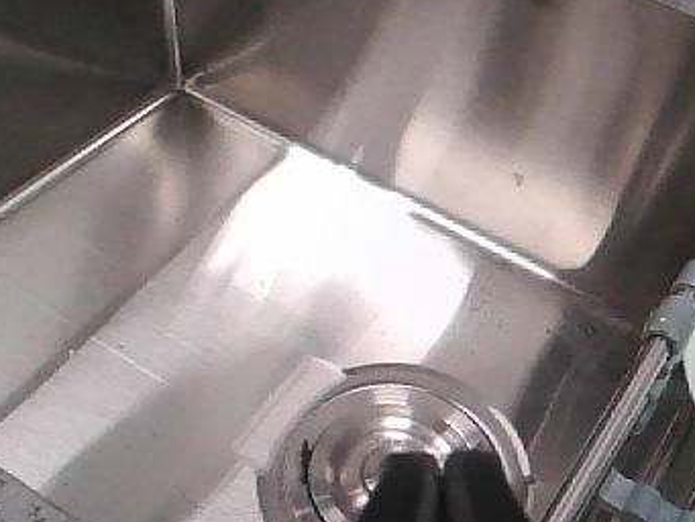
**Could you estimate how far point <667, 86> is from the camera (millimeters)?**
About 474 mm.

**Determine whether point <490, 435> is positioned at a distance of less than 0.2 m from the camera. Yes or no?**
No.

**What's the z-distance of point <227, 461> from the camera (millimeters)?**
About 507 mm.

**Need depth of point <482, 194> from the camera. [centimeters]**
About 59 cm.

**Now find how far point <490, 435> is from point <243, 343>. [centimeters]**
About 14 cm.

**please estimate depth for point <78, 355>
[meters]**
About 0.54 m.

